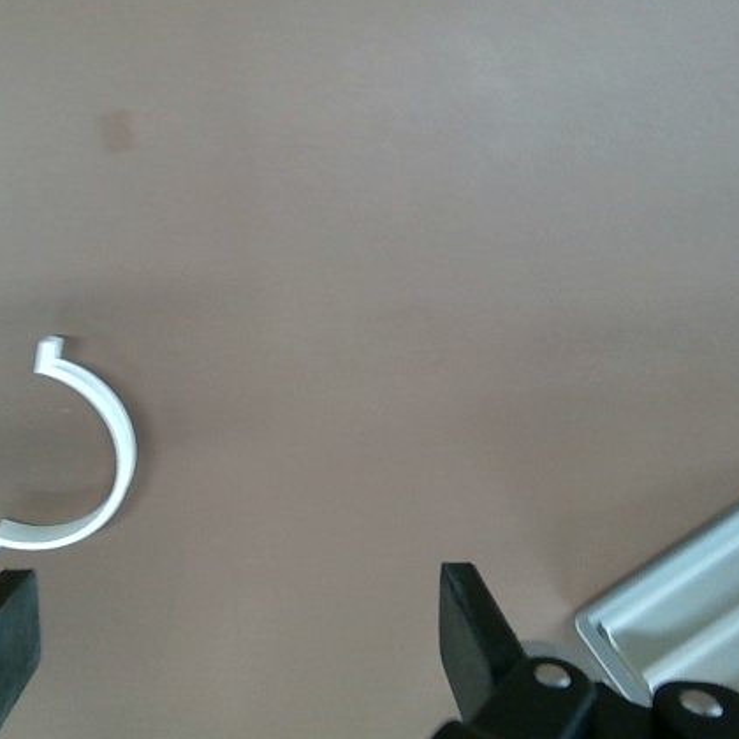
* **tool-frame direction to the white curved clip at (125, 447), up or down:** down
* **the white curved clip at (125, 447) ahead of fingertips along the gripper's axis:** 15.1 inches
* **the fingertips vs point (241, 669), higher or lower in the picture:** higher
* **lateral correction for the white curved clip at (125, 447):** left
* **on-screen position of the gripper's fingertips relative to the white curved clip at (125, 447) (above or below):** below
